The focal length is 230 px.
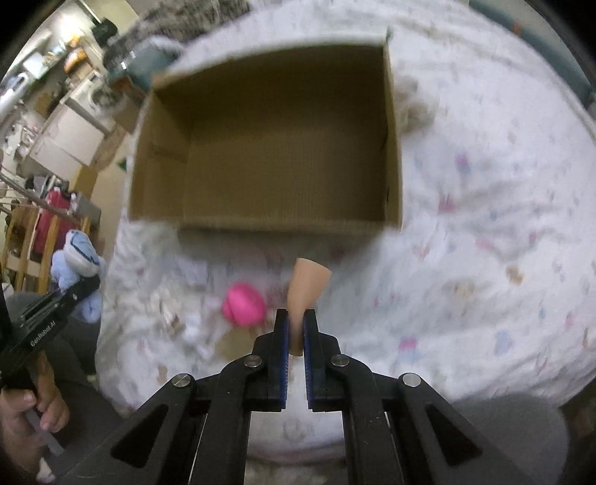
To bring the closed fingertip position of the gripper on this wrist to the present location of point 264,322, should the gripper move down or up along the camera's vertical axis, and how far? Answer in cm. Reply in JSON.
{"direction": "down", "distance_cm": 2.8}

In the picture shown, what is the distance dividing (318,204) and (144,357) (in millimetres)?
313

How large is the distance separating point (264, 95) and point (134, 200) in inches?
8.43

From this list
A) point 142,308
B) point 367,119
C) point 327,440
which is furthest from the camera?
point 142,308

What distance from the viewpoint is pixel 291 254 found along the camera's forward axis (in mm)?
254

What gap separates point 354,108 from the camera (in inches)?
9.34

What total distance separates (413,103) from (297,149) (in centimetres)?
16.9

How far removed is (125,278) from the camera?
0.995 ft

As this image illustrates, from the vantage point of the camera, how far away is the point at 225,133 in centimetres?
28.3

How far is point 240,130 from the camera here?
0.277 metres

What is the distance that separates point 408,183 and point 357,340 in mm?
193

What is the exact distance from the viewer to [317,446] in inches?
6.73

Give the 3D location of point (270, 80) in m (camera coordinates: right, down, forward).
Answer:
(-0.031, -0.214, 0.214)

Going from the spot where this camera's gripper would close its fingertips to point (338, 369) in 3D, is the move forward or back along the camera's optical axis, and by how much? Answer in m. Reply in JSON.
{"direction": "back", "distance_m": 0.056}

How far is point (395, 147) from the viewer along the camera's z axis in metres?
0.154

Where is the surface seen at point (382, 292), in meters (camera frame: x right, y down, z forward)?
(0.083, 0.032, 0.209)

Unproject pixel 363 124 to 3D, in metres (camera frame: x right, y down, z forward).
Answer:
(0.082, -0.164, 0.238)

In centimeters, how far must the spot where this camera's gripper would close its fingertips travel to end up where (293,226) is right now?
7.8

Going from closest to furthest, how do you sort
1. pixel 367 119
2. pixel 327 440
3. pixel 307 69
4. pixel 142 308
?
1. pixel 327 440
2. pixel 307 69
3. pixel 367 119
4. pixel 142 308

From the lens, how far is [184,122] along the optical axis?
0.887ft

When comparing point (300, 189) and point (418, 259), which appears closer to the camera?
point (418, 259)

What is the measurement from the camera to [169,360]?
242 mm

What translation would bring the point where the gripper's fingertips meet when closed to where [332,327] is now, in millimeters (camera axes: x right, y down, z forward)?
(35, 30, 86)

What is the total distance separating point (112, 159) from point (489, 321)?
97.64 inches

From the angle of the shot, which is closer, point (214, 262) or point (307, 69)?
point (307, 69)

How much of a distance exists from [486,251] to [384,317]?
147 mm
